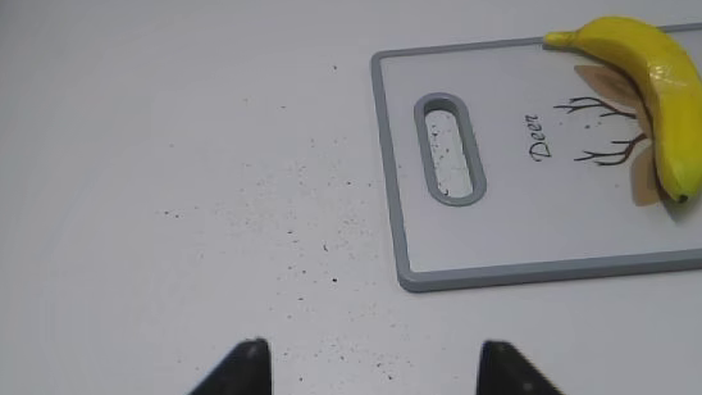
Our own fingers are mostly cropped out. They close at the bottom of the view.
- distance from camera to the board near (x=487, y=246): 39.8 centimeters
- fingertip-to-board near (x=487, y=246) lateral offset: 7.5 centimeters right
